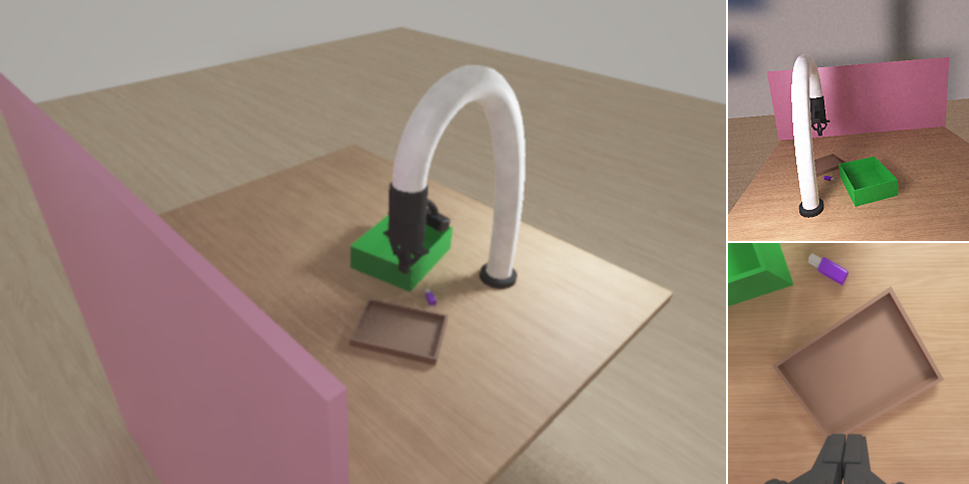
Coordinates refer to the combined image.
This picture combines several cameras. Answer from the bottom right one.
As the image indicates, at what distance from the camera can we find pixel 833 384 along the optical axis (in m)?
0.265

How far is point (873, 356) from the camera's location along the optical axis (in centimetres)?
25.1

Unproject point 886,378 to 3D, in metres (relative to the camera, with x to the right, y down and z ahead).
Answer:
(0.054, 0.022, 0.256)

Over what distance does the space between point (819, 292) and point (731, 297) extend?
0.104 metres

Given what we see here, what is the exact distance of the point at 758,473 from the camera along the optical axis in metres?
0.313

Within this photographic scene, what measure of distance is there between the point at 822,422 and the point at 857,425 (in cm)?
5.3

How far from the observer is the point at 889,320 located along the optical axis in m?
0.239

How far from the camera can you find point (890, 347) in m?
0.246

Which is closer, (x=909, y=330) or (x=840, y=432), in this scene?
(x=909, y=330)

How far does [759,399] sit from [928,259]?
0.997 feet

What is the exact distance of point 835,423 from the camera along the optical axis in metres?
0.278

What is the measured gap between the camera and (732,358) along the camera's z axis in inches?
10.77

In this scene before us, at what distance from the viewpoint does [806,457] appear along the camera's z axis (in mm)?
299

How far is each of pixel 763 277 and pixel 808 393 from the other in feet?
0.512

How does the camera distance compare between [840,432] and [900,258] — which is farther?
[840,432]

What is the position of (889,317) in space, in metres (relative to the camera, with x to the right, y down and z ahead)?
(0.054, -0.061, 0.238)
